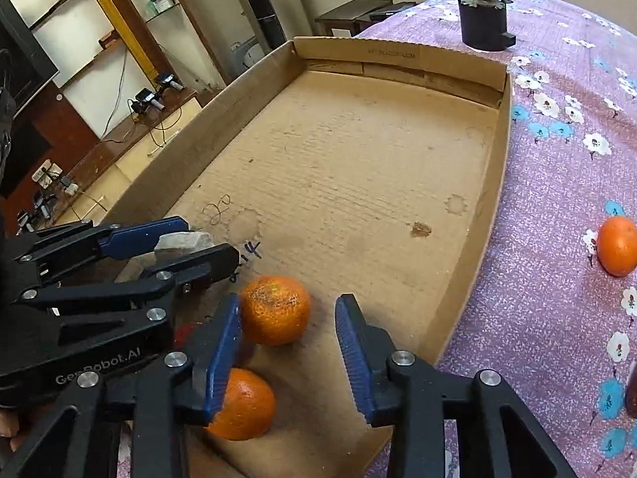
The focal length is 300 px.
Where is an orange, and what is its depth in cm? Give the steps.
Position in the image: (275, 303)
Edges: (275, 275), (275, 345)
Size in the image = 345 - 275 = 70 px
Real size ≈ 3.0 cm
Depth = focal length × real size / size in the image = 300 × 3.0 / 70 = 12.9 cm
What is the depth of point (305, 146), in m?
0.213
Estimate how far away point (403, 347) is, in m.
0.122
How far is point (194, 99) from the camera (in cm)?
151.8
